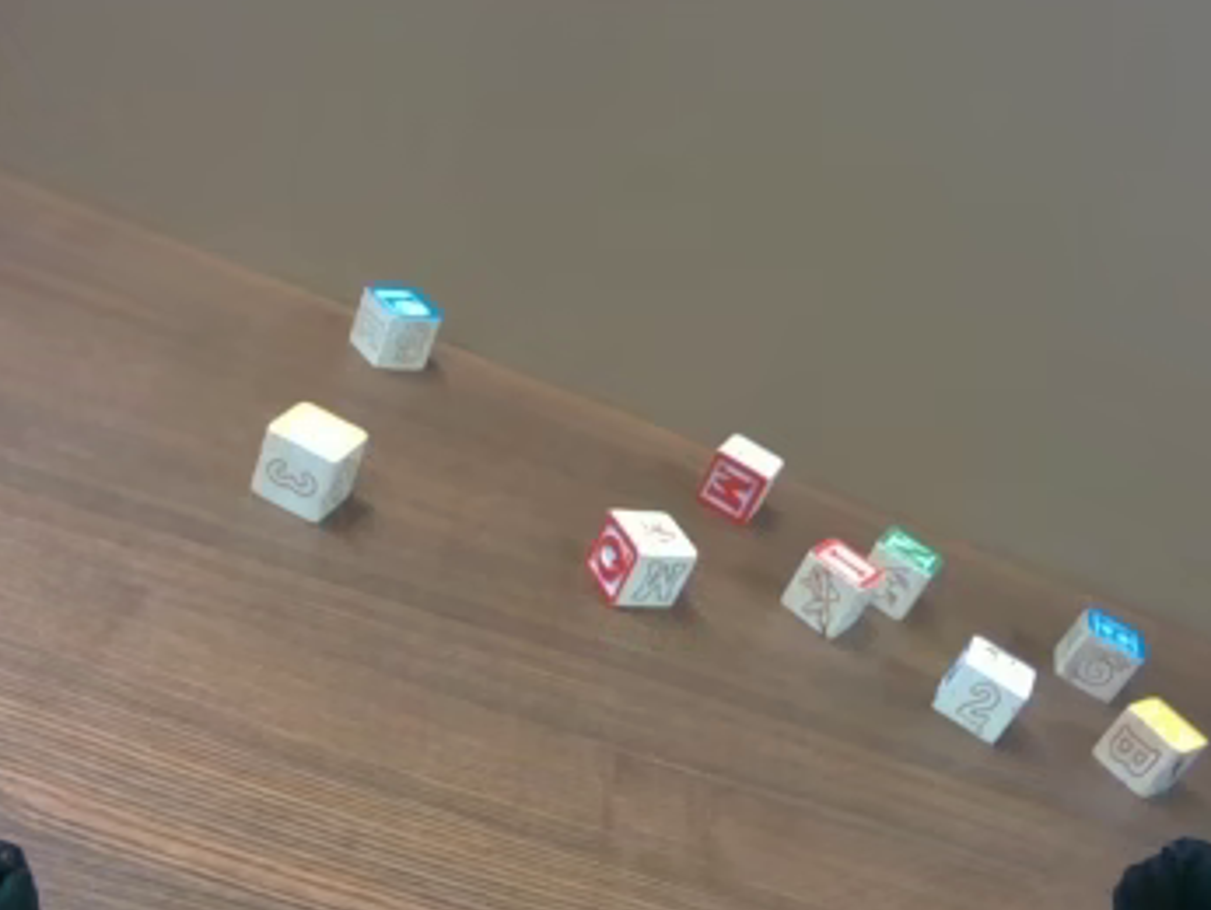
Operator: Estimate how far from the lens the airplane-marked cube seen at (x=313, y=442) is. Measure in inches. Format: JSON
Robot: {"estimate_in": 16.7}
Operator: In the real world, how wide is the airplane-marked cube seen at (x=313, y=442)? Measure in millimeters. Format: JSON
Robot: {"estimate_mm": 33}
